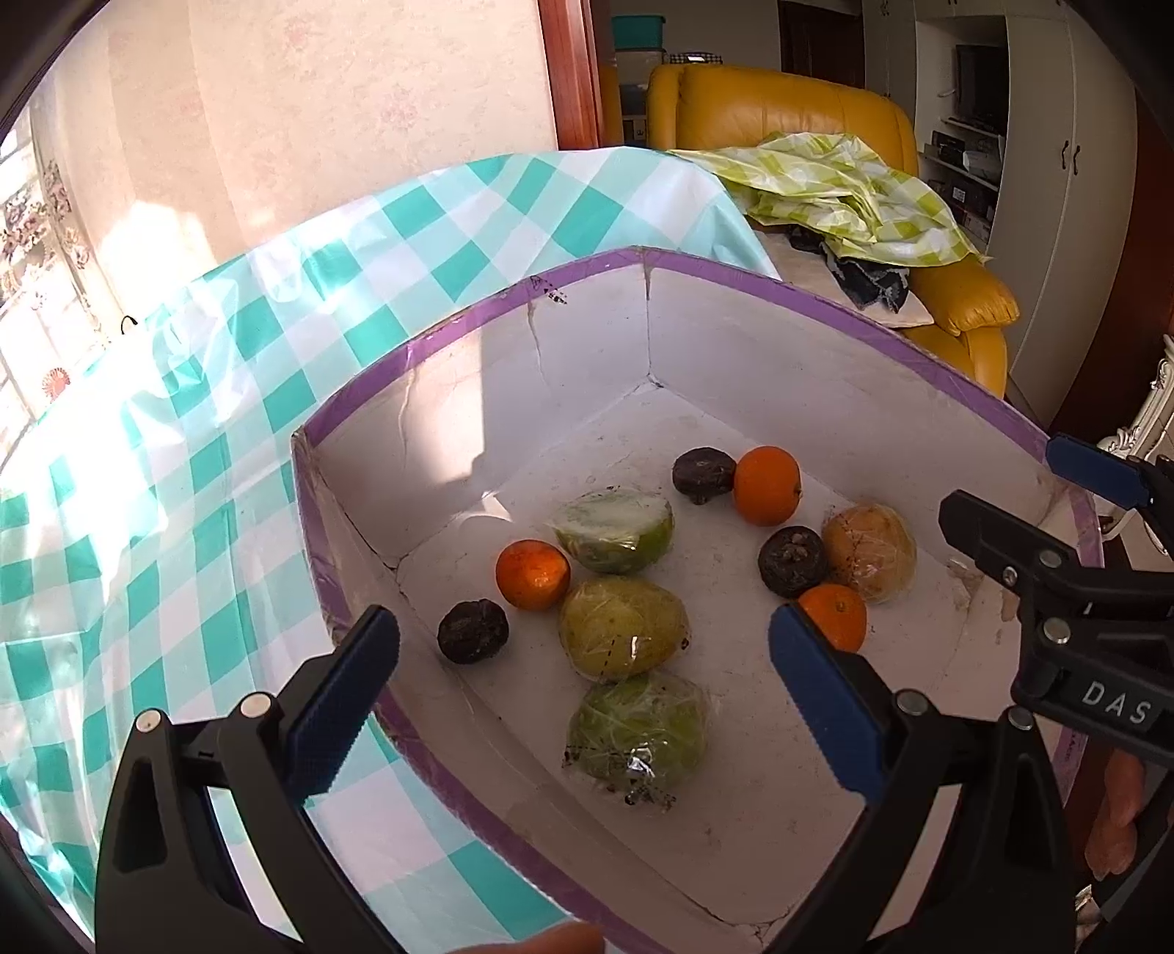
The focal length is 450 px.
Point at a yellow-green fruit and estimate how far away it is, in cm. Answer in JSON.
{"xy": [621, 627], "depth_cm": 18.4}
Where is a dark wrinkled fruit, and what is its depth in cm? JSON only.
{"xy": [475, 630], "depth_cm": 20.5}
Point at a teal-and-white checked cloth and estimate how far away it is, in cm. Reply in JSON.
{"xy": [218, 369], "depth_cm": 36.9}
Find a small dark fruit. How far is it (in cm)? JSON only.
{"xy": [703, 472], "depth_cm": 25.5}
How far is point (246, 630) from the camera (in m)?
0.236
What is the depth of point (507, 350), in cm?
25.6
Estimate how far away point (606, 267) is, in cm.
26.3
